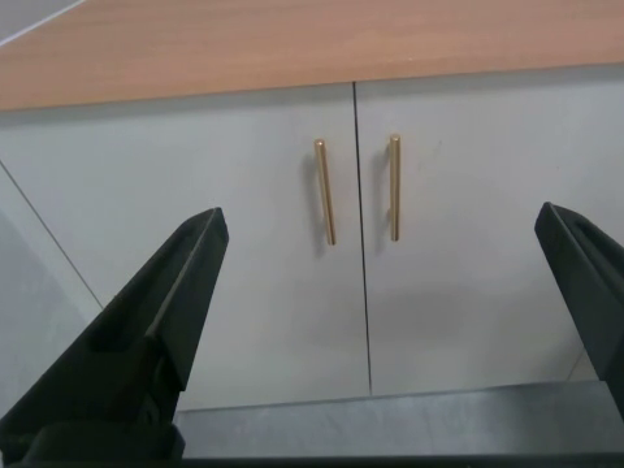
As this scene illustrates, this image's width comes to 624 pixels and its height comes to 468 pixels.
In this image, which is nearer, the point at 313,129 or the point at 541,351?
the point at 313,129

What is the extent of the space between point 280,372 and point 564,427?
2.024 ft

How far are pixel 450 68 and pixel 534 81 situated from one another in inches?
3.76

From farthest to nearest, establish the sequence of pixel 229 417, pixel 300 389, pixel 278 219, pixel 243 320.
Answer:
pixel 229 417 > pixel 300 389 > pixel 243 320 > pixel 278 219

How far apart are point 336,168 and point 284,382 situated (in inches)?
18.57

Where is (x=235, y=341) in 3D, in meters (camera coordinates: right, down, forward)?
(-0.122, 0.176, 0.693)

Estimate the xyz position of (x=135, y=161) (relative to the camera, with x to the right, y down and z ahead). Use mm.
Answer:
(-191, -78, 474)

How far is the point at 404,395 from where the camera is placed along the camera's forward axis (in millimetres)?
914

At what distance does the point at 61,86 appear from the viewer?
1.346 ft

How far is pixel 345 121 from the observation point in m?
0.439

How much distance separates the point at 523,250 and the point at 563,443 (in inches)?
20.48

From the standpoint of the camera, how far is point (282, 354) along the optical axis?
2.369ft

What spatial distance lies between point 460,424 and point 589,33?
761 millimetres

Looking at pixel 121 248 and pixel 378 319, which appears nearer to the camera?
pixel 121 248

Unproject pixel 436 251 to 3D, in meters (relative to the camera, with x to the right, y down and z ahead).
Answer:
(0.172, 0.025, 0.566)

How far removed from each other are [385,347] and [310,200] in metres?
0.341

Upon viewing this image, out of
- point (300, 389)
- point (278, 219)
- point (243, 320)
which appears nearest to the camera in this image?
point (278, 219)

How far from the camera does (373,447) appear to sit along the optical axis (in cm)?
84.1

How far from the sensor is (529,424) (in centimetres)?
83.8

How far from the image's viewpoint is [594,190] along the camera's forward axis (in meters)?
0.497

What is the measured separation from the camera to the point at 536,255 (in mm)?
571

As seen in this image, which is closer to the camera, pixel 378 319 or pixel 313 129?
pixel 313 129

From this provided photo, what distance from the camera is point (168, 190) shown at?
50.0cm
